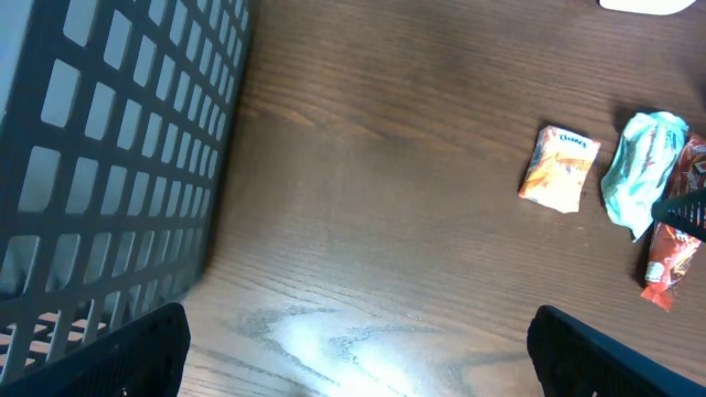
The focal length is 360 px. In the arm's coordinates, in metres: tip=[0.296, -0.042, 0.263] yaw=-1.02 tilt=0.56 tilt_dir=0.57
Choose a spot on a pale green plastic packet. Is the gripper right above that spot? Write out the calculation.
Pale green plastic packet: at (633, 183)
Spot straight below the gripper: (357, 260)
Gap right in the picture ≈ 0.264 m
Gap up in the picture ≈ 0.078 m
Picture right, in the arm's axes = (cos(yaw), sin(yaw)) = (cos(-1.02), sin(-1.02)) = (0.523, -0.852)
Picture up, in the arm's axes = (-sin(yaw), cos(yaw)) = (0.852, 0.523)
Move = gap right · picture right + gap up · picture up = 0.264 · (0.523, -0.852) + 0.078 · (0.852, 0.523) = (0.205, -0.184) m
Target = tip + move = (0.296, -0.042) + (0.205, -0.184) = (0.501, -0.226) m
Length of the move = √(0.205² + (-0.184)²) = 0.275 m
Lined up (within 0.02 m)? 0.275 ≥ 0.02, so no
